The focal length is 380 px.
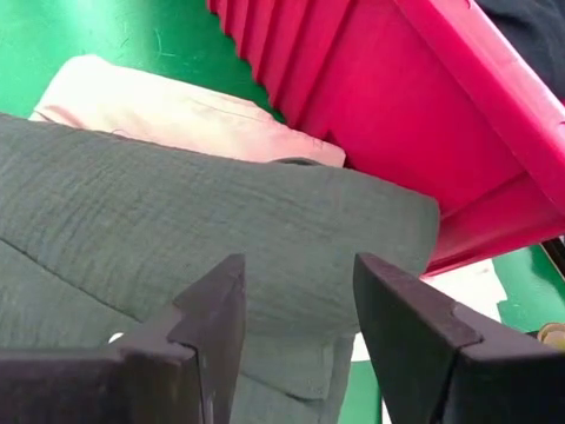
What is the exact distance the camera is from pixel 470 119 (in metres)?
0.18

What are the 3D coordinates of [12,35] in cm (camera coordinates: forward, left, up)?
(31.8, 23.5, 15.3)

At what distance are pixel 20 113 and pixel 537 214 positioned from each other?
35.6 centimetres

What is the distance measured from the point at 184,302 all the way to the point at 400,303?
44mm

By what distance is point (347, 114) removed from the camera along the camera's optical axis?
263 mm

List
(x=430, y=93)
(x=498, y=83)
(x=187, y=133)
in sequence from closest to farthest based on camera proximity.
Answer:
(x=498, y=83), (x=430, y=93), (x=187, y=133)

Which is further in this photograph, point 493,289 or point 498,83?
point 493,289

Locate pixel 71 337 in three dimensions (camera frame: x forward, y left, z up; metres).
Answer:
(0.170, 0.097, -0.058)

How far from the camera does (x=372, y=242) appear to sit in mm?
193

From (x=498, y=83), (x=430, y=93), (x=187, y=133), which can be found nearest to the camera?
(x=498, y=83)

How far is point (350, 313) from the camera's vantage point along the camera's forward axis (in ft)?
0.62

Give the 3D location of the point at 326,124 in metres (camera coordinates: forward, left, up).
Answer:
(0.291, -0.033, 0.066)

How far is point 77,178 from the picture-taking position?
194mm

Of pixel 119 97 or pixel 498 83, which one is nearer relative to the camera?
pixel 498 83

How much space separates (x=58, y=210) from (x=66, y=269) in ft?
0.10

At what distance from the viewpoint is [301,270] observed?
7.30 inches

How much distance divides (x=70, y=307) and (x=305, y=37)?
22.7 centimetres

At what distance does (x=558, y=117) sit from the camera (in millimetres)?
138

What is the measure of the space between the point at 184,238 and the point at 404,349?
0.13 meters

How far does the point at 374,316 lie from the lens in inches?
3.77

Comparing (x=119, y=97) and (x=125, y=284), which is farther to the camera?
(x=119, y=97)

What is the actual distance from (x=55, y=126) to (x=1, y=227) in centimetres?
6.5

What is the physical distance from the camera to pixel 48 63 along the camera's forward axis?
31.9 centimetres
